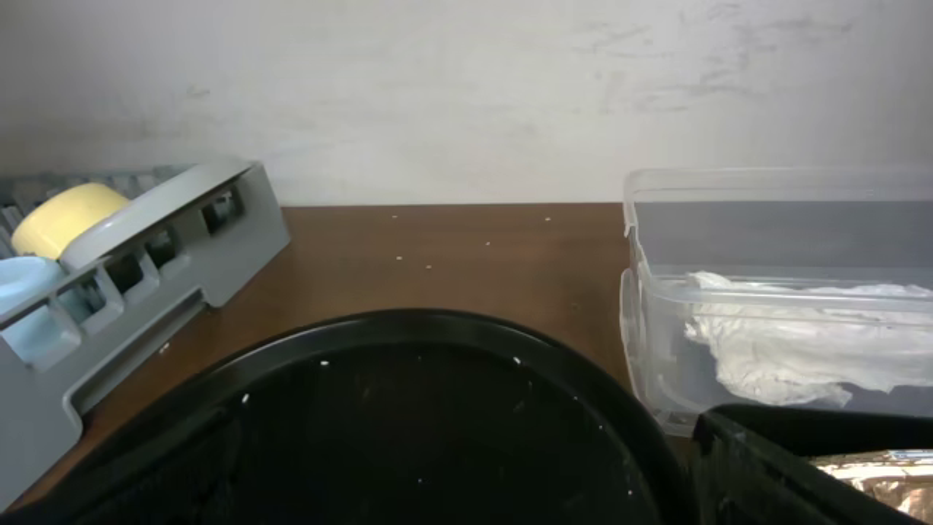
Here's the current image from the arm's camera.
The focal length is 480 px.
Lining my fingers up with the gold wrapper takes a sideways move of 0.205 m right.
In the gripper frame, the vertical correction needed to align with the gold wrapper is 0.114 m down.
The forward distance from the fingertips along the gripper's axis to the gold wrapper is 0.092 m.
